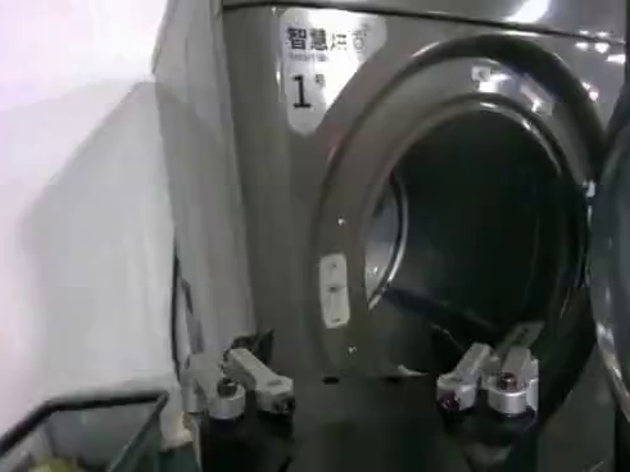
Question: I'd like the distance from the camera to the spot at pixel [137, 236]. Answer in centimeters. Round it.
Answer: Maybe 114 cm.

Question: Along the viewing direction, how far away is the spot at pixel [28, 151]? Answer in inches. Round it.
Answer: Looks like 41 in.

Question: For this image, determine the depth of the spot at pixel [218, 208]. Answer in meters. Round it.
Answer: Roughly 0.57 m.

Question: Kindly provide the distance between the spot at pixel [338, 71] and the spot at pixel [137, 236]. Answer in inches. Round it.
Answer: That's roughly 34 in.

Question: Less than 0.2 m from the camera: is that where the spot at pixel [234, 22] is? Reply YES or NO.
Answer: NO

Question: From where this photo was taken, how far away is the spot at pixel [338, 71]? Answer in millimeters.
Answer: Somewhere near 463 mm.

